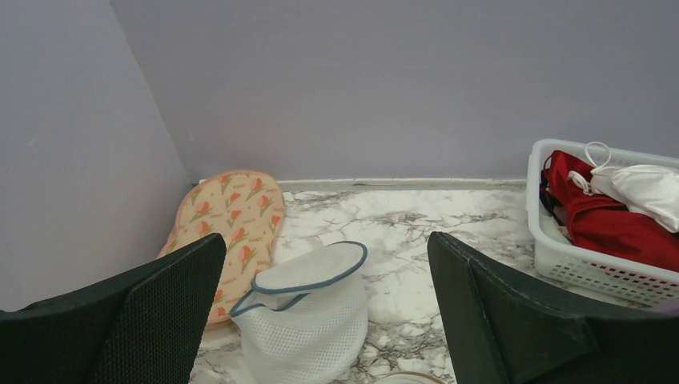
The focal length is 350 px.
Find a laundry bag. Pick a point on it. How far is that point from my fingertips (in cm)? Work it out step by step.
Where the fingertips would meet: pixel (325, 239), depth ~ 14.9 cm
Laundry bag: pixel (300, 314), depth ~ 42.3 cm
Ahead = object depth - fingertip depth = 42.3 - 14.9 = 27.4 cm
Right of the fingertips ~ -4.4 cm
Down from the fingertips ~ 12.5 cm
Distance = sqrt(ahead**2 + right**2 + down**2) = sqrt(27.4**2 + (-4.4)**2 + 12.5**2) = 30.4 cm
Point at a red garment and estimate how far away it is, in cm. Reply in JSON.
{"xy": [612, 231], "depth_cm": 43.8}
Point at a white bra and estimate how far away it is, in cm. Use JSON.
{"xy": [642, 186], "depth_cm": 45.6}
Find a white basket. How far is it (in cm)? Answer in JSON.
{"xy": [620, 278], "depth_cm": 43.8}
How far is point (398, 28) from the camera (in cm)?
51.7
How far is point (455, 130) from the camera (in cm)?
63.0
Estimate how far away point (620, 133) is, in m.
0.619
